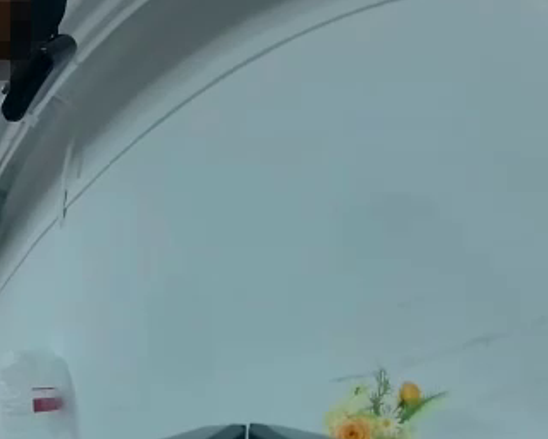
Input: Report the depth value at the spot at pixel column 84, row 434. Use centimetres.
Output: 56.7 cm
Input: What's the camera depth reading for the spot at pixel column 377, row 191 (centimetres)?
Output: 56.8 cm
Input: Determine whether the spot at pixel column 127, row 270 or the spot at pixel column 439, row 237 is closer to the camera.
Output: the spot at pixel column 439, row 237
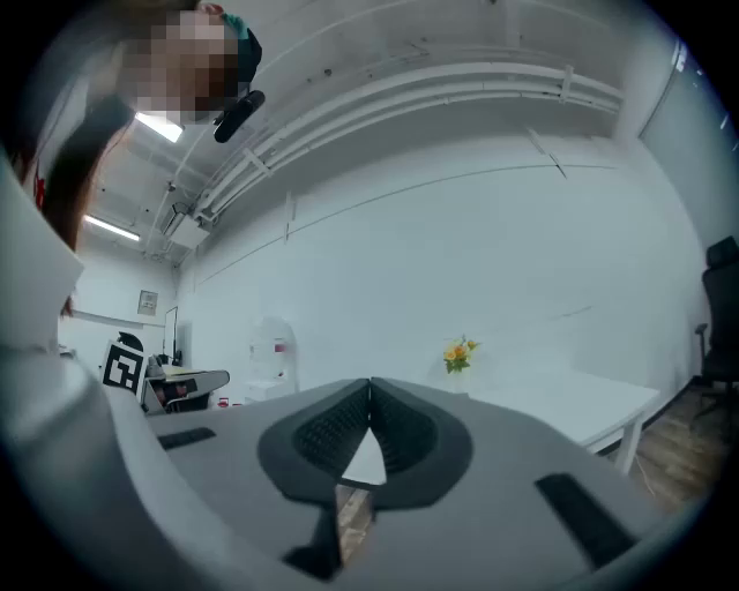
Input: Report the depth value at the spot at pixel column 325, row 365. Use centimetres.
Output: 105.2 cm
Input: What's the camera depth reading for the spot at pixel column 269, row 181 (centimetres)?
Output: 187.8 cm
